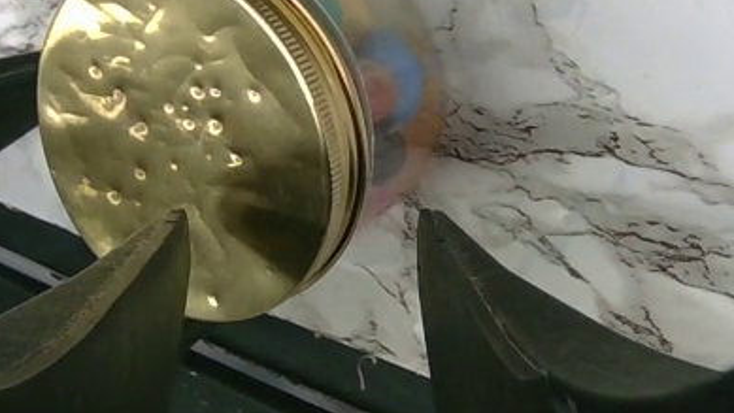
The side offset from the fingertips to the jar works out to 0.9 cm to the left.
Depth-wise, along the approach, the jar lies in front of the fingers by 1.8 cm.
